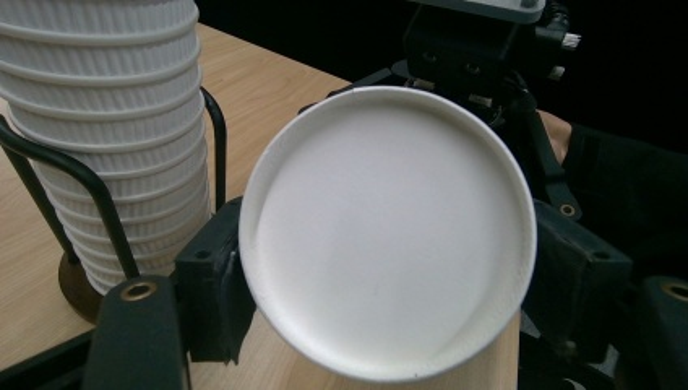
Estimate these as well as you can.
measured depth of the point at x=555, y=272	7.5 centimeters
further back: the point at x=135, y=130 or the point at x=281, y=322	the point at x=135, y=130
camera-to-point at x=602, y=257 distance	6.8 centimeters
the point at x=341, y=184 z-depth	7.6 centimeters
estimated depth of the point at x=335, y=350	7.1 centimeters
